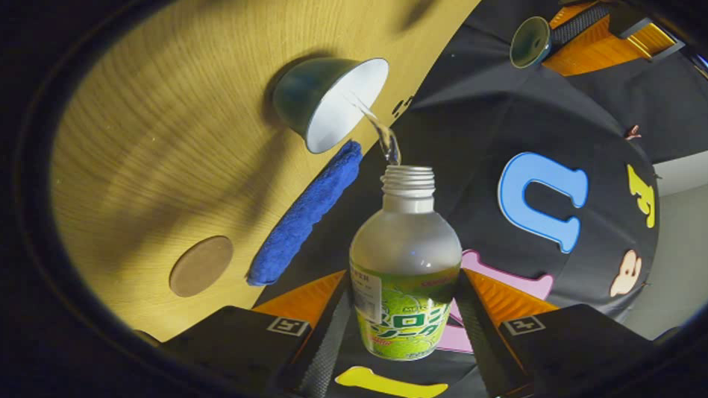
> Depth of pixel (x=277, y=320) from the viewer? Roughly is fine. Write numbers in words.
Eight centimetres.
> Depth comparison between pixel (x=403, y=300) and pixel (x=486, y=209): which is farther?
Pixel (x=486, y=209).
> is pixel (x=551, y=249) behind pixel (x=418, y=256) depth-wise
Yes.
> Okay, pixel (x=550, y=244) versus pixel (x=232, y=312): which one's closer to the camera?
Pixel (x=232, y=312).
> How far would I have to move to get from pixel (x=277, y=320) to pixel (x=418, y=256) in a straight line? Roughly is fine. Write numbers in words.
Seven centimetres.
